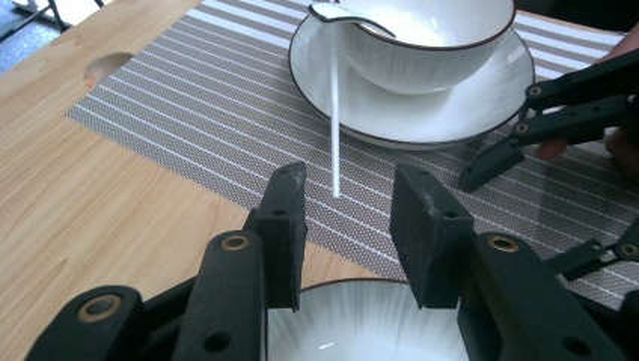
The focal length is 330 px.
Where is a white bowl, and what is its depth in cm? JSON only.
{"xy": [449, 30], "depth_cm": 24.0}
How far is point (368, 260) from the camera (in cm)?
19.4
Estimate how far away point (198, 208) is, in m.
0.215
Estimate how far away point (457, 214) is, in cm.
7.5
